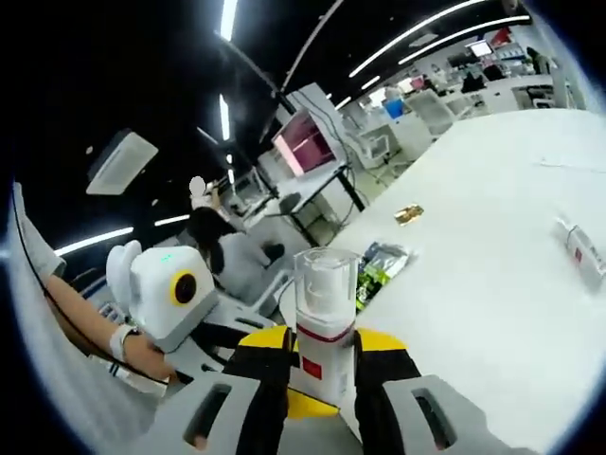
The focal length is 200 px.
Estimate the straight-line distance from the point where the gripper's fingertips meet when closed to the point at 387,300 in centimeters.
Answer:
17.1

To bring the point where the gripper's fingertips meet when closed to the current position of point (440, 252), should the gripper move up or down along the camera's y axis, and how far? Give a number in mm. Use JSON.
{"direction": "up", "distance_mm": 32}

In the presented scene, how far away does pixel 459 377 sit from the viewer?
11.9 cm

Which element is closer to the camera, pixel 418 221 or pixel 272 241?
pixel 418 221

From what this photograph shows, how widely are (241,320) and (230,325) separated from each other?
0.043 ft

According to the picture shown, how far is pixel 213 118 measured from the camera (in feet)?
8.462

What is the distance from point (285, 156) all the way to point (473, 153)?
75.0 centimetres

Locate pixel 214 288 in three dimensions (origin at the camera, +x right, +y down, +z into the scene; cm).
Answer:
(-8.5, 4.3, 14.9)

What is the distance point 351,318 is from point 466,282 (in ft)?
0.664

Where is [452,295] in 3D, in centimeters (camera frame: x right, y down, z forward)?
(17.1, 7.2, 20.2)

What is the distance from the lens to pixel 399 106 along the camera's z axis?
2136 mm

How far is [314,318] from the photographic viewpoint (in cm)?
9.3

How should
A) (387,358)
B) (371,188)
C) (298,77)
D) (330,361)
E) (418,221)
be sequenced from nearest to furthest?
(387,358) < (330,361) < (418,221) < (371,188) < (298,77)

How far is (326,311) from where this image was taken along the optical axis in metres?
0.092

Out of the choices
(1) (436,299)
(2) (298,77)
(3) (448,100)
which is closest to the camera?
(1) (436,299)

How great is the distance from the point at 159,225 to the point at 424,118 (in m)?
5.313

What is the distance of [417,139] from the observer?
6.778 ft

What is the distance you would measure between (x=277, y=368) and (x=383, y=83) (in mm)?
5754

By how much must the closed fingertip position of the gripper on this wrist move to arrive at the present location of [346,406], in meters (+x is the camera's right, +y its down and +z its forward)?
(0.023, 0.136, 0.039)

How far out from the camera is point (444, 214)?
32.5 centimetres

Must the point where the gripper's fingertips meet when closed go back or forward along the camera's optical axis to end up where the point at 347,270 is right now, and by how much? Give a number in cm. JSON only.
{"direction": "back", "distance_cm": 3.6}

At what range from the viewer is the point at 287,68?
269.3 centimetres

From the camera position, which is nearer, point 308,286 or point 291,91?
point 308,286

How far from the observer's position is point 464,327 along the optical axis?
15.9 centimetres

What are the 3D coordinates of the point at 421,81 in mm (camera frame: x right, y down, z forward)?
(2503, -3708, 3141)

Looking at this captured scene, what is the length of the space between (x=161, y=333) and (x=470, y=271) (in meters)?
0.328

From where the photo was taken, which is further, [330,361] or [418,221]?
[418,221]
